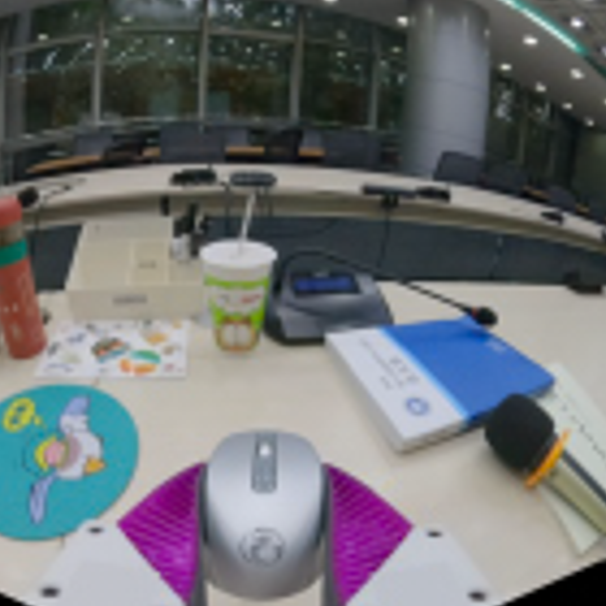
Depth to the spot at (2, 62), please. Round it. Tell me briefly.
The camera sees the spot at (2, 62) at a depth of 2.77 metres.
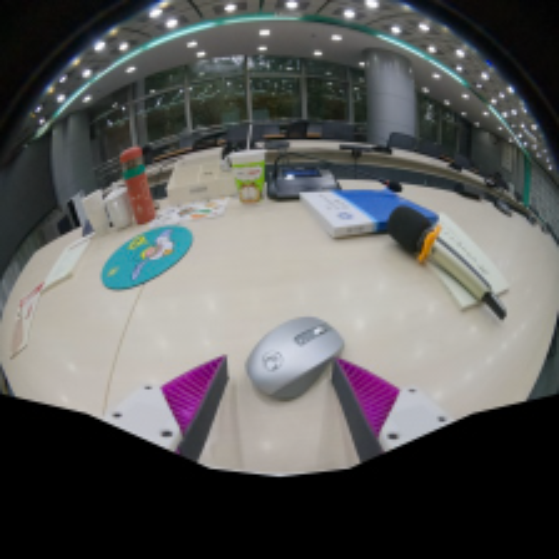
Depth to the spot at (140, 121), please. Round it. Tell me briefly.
The camera sees the spot at (140, 121) at a depth of 3.07 metres.
